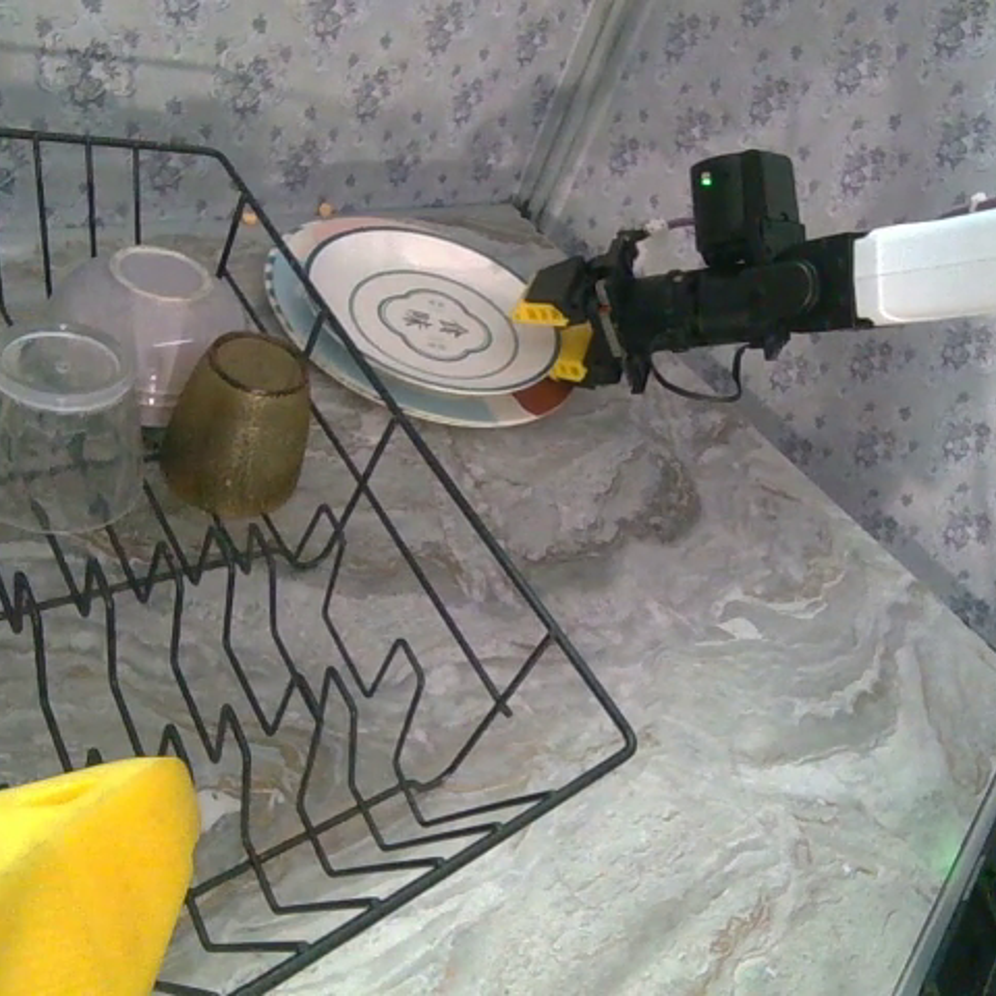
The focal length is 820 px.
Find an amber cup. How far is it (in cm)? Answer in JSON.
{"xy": [237, 422], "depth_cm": 40.2}
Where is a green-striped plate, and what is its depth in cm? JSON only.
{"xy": [424, 312], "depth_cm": 64.7}
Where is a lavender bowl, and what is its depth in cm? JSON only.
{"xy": [146, 301], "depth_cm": 43.0}
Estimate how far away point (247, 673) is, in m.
0.410
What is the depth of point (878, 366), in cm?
78.0
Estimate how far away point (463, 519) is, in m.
0.546
